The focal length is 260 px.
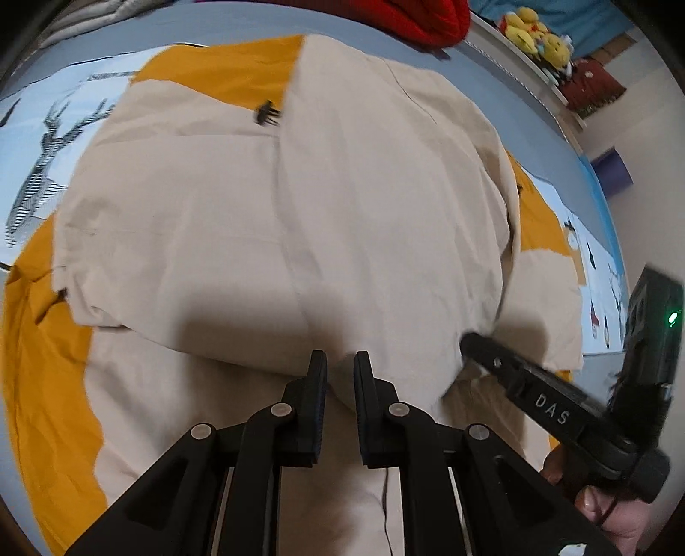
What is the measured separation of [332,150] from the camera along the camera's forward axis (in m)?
0.16

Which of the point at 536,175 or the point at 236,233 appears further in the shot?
the point at 536,175

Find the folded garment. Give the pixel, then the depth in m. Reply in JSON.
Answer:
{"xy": [274, 223], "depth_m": 0.145}

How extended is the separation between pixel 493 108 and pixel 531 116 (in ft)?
1.07

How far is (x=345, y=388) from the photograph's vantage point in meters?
0.14

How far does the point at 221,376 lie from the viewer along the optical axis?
0.430 ft

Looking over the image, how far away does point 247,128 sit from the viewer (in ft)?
0.48

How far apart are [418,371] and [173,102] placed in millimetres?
269

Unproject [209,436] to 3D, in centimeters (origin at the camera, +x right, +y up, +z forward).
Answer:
(-3.8, -4.3, 6.1)

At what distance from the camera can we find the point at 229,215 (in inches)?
5.47

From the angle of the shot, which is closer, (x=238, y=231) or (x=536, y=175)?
(x=238, y=231)

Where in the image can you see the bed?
(12, 472)

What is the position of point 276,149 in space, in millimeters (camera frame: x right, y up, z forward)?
(-42, 92, 151)

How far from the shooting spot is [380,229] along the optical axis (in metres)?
0.15

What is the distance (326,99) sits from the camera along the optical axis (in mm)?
160

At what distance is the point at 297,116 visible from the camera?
0.499 feet

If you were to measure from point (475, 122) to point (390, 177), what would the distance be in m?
0.17

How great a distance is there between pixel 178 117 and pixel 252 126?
62 millimetres

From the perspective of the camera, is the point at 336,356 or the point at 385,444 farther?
the point at 336,356
